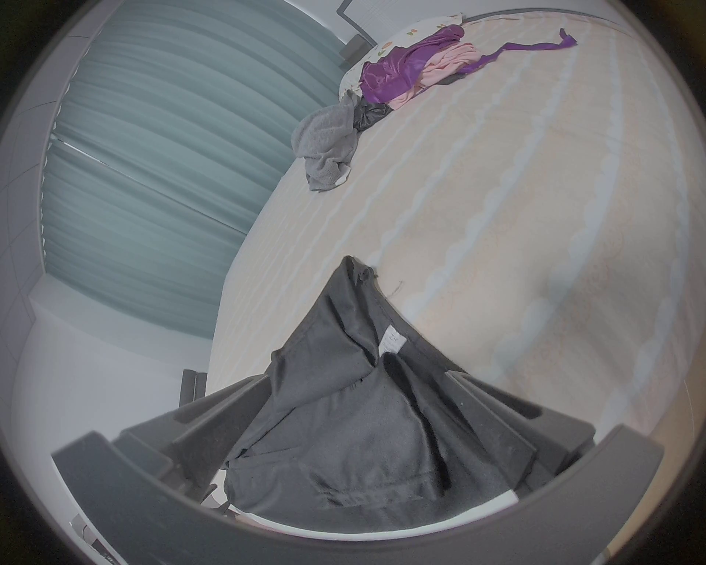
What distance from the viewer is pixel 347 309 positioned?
7.61 inches

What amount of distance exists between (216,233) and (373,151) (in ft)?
5.408

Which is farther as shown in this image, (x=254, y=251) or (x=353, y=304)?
(x=254, y=251)

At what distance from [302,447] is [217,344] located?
0.838 meters

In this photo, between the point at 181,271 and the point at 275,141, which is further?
the point at 181,271

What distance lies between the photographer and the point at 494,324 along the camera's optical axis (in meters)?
0.105

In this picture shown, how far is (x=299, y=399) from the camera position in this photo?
0.608 ft

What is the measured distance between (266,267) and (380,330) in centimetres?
43.6

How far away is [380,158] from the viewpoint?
0.920 feet

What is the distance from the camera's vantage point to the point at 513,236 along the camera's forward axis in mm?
111

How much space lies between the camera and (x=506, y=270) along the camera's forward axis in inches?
4.32

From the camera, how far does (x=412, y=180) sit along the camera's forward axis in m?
0.208

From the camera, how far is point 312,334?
0.680ft

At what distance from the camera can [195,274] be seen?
1.557m

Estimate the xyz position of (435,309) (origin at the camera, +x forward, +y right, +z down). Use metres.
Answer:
(0.141, 0.065, 0.021)

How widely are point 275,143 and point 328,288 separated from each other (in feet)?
4.943

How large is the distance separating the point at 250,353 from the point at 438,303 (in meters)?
0.417

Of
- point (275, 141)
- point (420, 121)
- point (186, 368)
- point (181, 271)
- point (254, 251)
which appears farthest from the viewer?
point (186, 368)

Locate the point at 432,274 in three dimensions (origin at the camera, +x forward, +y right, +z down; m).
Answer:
(0.152, 0.067, -0.007)

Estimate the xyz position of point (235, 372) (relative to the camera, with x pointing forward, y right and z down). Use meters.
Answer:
(0.429, -0.309, 0.238)

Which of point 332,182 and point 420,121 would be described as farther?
point 332,182

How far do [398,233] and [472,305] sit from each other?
10.8cm

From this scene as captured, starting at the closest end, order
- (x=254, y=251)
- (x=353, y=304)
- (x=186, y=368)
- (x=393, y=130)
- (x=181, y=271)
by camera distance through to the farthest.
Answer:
1. (x=353, y=304)
2. (x=393, y=130)
3. (x=254, y=251)
4. (x=181, y=271)
5. (x=186, y=368)
